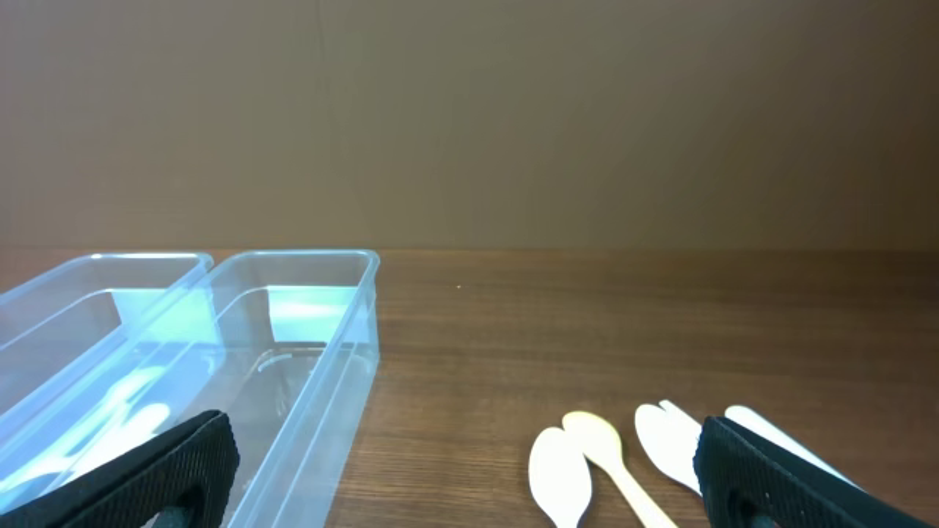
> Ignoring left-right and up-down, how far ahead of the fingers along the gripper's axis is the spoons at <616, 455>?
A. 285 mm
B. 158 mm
B
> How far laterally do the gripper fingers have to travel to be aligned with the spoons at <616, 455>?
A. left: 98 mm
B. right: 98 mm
B
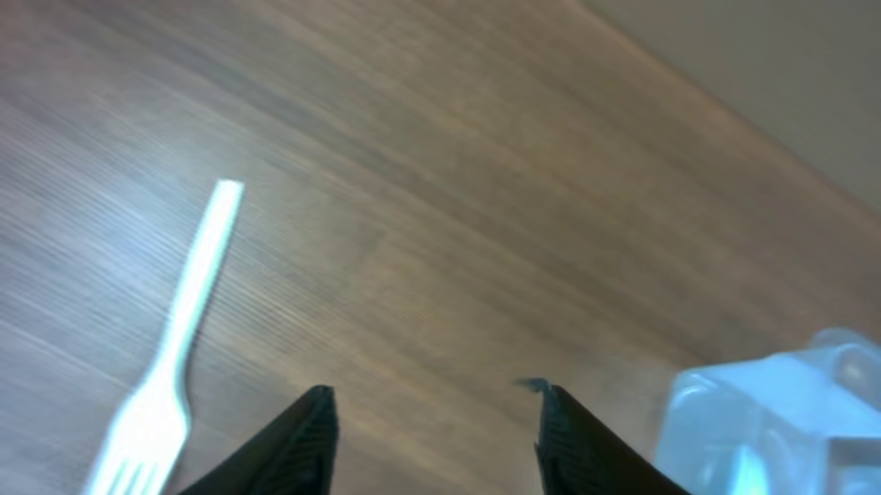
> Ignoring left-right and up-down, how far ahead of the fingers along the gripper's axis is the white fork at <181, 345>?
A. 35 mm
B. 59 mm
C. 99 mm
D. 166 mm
C
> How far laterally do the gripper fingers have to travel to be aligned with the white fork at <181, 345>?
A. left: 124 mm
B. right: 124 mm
A
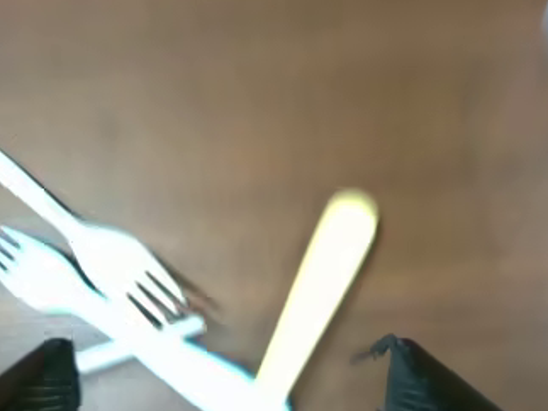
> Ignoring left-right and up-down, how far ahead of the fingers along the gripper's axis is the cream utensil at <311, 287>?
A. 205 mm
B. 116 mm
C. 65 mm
B
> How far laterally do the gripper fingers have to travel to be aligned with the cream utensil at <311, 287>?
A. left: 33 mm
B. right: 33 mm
B
